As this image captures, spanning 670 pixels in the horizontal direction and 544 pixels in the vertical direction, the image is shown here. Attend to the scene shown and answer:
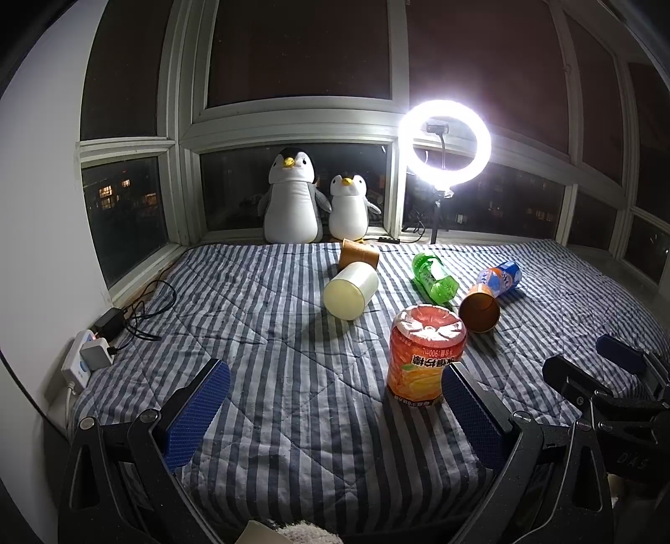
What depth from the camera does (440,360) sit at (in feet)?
0.76

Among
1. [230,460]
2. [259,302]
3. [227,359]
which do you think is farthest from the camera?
[259,302]

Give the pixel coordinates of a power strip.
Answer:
(74, 362)

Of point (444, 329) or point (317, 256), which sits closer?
point (444, 329)

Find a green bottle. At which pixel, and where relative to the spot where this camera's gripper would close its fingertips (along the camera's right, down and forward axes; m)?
(434, 278), offset (0.183, -0.046, 0.328)

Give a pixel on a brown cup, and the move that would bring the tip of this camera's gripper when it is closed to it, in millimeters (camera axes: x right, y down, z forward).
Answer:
(480,309), offset (249, 7, 264)

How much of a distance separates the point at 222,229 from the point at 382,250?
57.6 centimetres

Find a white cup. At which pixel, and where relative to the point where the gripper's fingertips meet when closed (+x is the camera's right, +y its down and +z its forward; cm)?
(351,290), offset (2.3, -2.7, 27.1)

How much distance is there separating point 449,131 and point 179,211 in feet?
3.00

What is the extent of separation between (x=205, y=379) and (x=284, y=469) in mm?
183

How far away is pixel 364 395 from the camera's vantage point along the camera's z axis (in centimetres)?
28.9

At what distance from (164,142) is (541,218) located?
1.49 meters

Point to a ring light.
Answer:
(444, 144)

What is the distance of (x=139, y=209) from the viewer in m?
0.57

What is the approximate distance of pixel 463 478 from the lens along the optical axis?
18.3 cm

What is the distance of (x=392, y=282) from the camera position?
1.791ft

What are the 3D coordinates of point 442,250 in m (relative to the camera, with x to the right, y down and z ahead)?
(0.316, -0.101, 0.717)

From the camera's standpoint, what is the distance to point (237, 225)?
857 millimetres

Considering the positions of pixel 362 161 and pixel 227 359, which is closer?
pixel 227 359

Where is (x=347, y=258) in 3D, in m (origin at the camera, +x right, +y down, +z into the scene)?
(0.024, -0.057, 0.556)

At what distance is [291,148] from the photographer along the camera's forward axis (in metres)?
0.66

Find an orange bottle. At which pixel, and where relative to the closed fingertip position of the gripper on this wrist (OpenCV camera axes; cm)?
[424, 356], offset (8.5, 3.4, 10.3)

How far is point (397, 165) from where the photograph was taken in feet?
2.42
